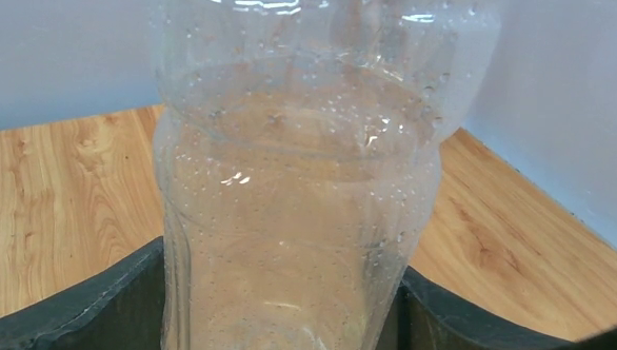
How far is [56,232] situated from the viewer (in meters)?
0.47

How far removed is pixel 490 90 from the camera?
0.69 meters

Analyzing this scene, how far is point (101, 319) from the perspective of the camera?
8.7 centimetres

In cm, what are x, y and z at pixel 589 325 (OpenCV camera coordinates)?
(28.2, 15.1, 45.8)

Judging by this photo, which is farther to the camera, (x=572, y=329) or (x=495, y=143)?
(x=495, y=143)

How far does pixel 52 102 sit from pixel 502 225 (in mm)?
631

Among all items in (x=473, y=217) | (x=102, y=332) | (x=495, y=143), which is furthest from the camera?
(x=495, y=143)

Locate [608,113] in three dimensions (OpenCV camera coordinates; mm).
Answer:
(355, -72, 552)

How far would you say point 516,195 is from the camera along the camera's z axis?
611 mm

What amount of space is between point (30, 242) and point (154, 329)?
1.374 feet

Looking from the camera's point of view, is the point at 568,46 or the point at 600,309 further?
the point at 568,46

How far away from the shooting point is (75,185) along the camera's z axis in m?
0.53

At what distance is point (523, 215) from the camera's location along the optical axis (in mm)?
579

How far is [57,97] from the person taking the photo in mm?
634

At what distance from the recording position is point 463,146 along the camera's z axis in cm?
68.8

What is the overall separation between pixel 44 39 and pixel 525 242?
2.163ft

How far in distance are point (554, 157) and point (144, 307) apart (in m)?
0.64
